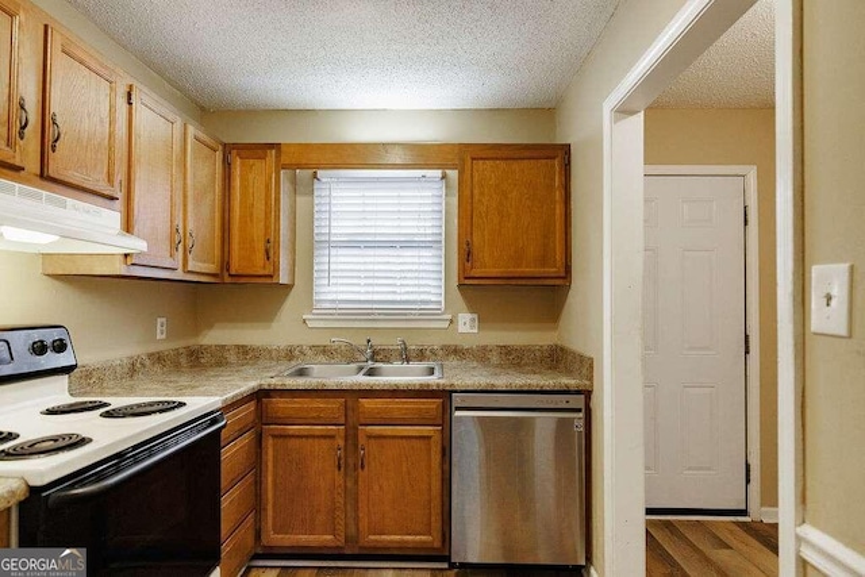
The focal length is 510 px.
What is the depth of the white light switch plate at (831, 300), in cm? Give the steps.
Edges: (831, 263), (829, 335)
Real span: about 11.8 cm
Apparent span = sqrt((831 - 829)^2 + (335 - 263)^2) = 72 px
Depth = focal length * real span / apparent span = 510 * 11.8 / 72 = 83.6 cm
